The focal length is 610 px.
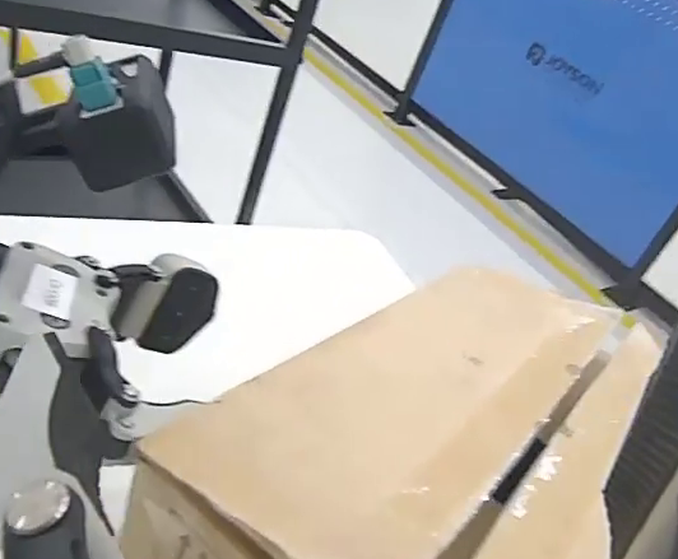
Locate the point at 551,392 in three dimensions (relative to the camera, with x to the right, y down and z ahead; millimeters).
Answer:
(117, 69, 343)

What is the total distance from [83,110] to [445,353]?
0.723 ft

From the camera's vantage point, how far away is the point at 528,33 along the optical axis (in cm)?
253.0

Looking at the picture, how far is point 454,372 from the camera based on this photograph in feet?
1.101

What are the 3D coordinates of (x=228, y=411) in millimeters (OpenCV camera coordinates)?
(-50, 62, 280)

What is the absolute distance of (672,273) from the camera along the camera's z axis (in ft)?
7.509

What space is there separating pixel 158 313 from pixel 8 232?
295 millimetres

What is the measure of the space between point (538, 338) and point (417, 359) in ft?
0.306

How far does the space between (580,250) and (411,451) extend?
2.464m

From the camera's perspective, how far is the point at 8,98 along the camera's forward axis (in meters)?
0.239

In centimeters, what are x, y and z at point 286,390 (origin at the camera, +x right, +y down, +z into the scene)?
(-2.7, 5.6, 29.9)

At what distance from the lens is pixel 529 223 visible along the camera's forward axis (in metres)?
2.621

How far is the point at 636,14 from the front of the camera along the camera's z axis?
2.177m

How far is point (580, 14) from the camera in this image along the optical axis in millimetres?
2339

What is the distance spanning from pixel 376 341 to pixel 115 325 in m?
0.137

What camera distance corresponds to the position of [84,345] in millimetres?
274

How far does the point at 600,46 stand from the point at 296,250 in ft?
6.912

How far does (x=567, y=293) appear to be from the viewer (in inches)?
87.29
